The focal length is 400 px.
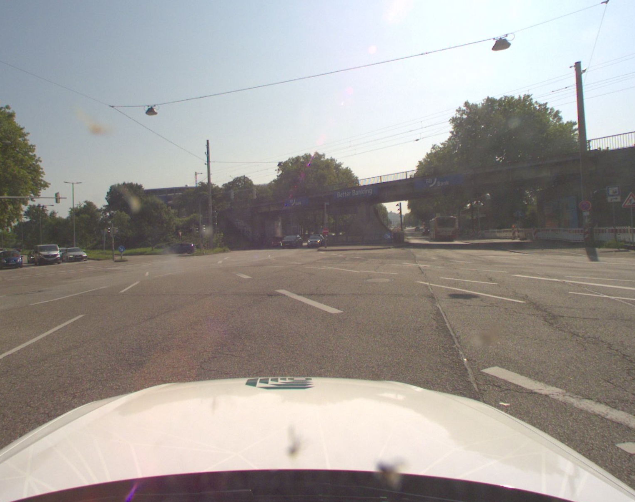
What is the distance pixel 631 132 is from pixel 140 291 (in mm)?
33024

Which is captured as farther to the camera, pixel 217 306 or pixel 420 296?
pixel 420 296

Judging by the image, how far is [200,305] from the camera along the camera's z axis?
8.05 metres

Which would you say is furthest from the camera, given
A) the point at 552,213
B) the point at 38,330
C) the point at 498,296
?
the point at 552,213

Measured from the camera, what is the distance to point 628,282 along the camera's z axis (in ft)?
34.8

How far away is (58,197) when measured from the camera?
31.1 meters

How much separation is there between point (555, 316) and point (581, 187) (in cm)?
3088

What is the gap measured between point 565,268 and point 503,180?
80.2 ft

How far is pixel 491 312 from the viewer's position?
705 cm

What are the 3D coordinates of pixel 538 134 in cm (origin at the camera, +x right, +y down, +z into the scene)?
(3312, -1779, 6511)

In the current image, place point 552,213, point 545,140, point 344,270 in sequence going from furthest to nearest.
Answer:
point 545,140 > point 552,213 > point 344,270

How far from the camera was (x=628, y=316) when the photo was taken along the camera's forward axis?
6.85 metres

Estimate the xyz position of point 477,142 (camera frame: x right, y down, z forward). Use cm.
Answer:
(2671, -1854, 7184)

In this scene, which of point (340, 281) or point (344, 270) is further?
point (344, 270)

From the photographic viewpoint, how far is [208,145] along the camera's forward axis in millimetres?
45235

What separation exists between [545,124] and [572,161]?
1472 inches

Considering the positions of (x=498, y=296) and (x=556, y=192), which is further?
(x=556, y=192)

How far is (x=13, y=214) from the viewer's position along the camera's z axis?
189 ft

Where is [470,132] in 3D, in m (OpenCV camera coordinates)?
(26.09, -20.66, 72.84)

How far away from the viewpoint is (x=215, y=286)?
427 inches

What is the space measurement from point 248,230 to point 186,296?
55.2 m

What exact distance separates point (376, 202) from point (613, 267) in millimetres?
39692

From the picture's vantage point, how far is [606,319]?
661 centimetres
